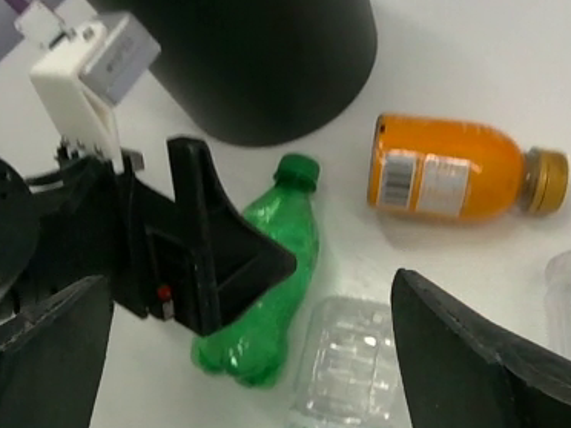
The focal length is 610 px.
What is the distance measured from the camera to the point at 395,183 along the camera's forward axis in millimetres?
360

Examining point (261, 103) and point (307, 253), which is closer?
point (307, 253)

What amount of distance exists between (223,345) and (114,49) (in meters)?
0.19

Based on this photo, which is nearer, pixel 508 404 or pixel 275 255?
pixel 508 404

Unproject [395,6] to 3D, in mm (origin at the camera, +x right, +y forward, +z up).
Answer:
(91, 502, 172)

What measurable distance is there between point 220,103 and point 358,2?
119 mm

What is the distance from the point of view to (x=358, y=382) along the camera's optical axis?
0.32 metres

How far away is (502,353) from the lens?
9.2cm

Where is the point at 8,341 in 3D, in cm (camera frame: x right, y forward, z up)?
(-4.6, 10.0, -2.1)

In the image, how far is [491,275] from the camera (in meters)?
0.38

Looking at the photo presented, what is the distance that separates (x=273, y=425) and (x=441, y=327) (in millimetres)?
305

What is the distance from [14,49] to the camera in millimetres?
646

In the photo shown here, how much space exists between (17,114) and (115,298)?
35.8 centimetres

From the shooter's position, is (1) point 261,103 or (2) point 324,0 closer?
(2) point 324,0

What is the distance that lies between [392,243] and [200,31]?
186 mm

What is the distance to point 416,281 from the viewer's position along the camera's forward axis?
0.440 ft

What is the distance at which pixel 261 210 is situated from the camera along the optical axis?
399 mm

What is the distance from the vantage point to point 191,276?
0.29 m

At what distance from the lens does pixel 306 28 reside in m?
0.38

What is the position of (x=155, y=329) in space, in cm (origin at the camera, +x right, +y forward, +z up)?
(-9.5, 44.2, -8.4)

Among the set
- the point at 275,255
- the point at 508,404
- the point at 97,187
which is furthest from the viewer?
the point at 275,255

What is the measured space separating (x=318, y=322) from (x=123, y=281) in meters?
0.11

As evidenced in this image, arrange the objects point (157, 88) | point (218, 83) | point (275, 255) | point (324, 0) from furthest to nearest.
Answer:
point (157, 88)
point (218, 83)
point (324, 0)
point (275, 255)
